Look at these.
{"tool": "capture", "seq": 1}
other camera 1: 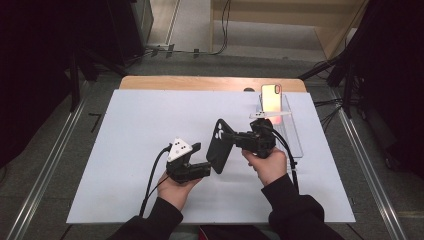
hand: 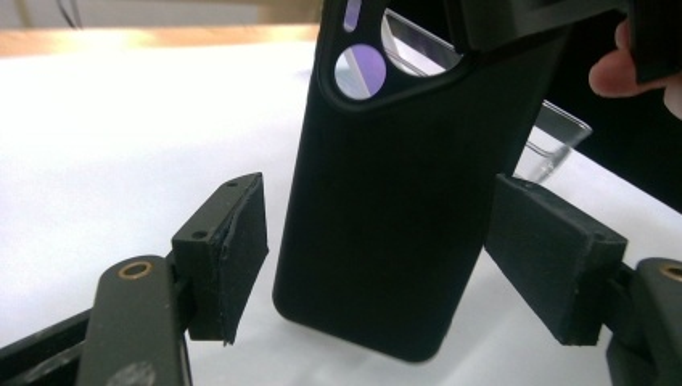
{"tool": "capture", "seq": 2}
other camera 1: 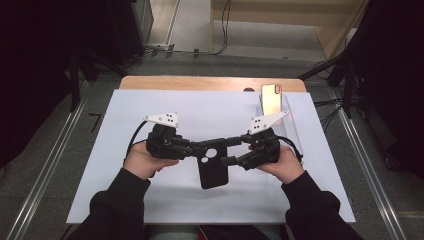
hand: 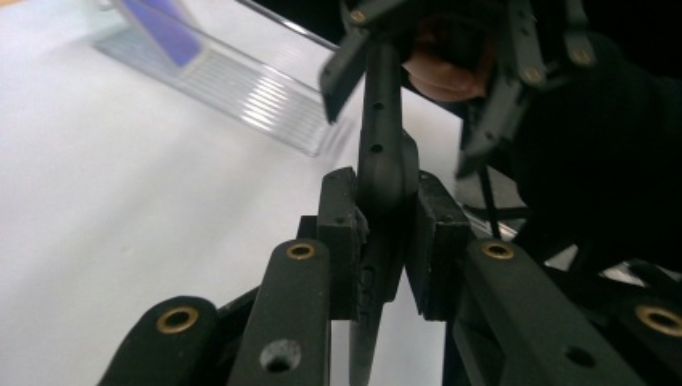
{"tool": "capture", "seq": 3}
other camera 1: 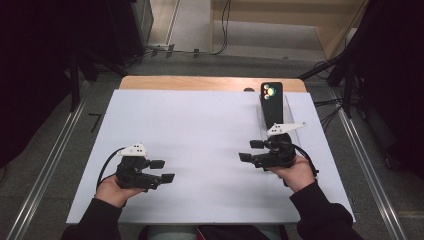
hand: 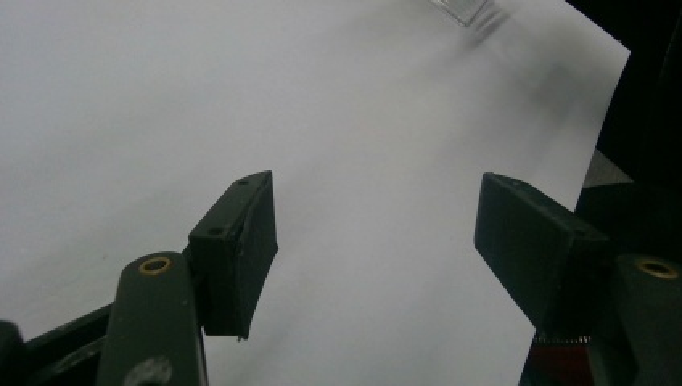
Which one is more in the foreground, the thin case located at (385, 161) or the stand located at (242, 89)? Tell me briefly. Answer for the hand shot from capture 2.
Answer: The thin case is nearer.
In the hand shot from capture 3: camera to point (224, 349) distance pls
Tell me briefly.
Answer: About 5.6 inches.
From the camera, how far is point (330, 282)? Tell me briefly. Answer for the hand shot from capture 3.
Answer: That's 6.7 inches.
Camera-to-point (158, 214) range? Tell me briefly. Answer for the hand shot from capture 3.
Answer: Maybe 6.2 inches.
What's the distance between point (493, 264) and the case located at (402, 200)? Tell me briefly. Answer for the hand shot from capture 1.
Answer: I'd say 6.2 inches.
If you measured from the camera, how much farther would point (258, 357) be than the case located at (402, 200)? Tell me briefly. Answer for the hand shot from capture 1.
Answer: 1.5 inches behind.
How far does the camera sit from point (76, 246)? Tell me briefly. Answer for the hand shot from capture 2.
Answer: 8.9 inches.
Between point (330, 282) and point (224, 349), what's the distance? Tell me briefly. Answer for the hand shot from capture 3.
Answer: Just about 2.2 inches.
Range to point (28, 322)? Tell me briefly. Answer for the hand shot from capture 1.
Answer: I'd estimate 6.0 inches.
